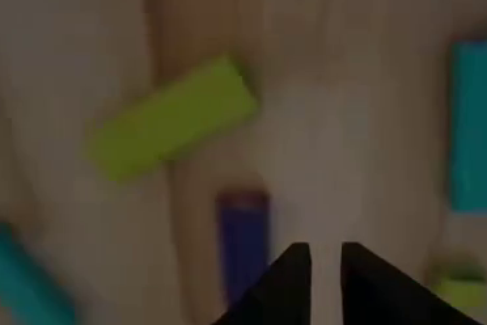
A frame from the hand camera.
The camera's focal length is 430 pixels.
Suppose someone pokes the cyan block at <482, 121> so it slides right in the picture; does it go away from the centre or toward the centre of the frame? away from the centre
A horizontal scan of the image sees the cyan block at <482, 121> before the purple block at <242, 245>. At which edge, left or right, does the scan finish? left
